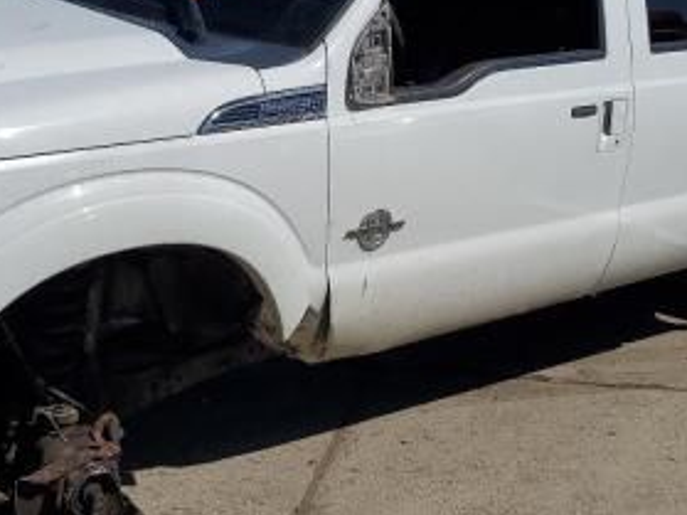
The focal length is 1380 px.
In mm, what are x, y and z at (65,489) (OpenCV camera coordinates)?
(-750, 622, 3714)

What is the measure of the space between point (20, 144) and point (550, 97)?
1906 millimetres

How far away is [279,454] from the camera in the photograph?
4.65 metres

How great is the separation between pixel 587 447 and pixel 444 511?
79cm

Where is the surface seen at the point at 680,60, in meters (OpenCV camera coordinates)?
(1.20, -0.70, 4.92)

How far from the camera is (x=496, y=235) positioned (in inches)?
172

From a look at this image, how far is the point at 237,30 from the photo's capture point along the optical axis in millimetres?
4028

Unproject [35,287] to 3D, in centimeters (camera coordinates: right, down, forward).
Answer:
(-76, 7, 340)

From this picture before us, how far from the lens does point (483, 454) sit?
471 centimetres

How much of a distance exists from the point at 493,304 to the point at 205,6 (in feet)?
4.38

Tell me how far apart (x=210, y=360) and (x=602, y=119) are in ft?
5.19

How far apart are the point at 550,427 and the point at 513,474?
0.50 meters

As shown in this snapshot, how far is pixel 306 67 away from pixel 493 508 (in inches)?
58.7

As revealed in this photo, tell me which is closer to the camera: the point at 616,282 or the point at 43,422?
the point at 43,422

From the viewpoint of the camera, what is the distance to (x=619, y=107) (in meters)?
4.67

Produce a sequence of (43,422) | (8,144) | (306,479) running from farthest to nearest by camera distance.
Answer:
(306,479)
(43,422)
(8,144)

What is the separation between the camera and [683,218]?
506 cm

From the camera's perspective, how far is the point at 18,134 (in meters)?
3.19

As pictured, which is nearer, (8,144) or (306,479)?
(8,144)

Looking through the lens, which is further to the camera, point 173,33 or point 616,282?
point 616,282

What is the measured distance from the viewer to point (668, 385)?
5.52 meters

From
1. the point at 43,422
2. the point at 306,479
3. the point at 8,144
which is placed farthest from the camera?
the point at 306,479

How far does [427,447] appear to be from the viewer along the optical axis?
4751 millimetres
